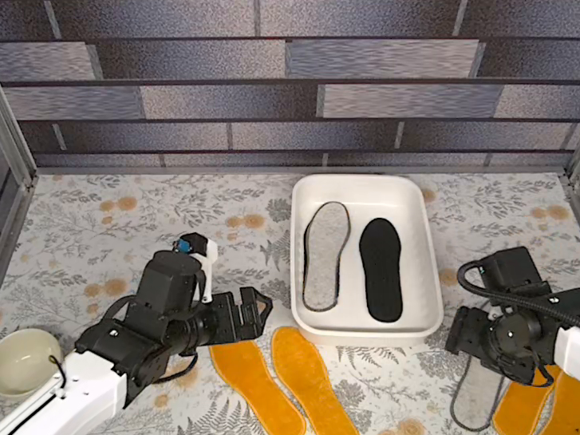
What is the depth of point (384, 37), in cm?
104.2
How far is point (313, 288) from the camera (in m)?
1.026
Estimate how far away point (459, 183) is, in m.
1.220
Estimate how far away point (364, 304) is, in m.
1.022
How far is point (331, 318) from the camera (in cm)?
100.3
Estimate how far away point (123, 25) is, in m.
1.019
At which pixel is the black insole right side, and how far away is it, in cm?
(383, 272), 104.6 cm
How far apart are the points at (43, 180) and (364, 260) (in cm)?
69.4
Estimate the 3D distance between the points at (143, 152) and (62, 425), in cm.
82.1
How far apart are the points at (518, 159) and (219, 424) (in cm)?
84.9
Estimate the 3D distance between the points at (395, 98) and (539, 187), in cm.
36.7
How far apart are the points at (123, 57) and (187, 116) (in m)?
0.173
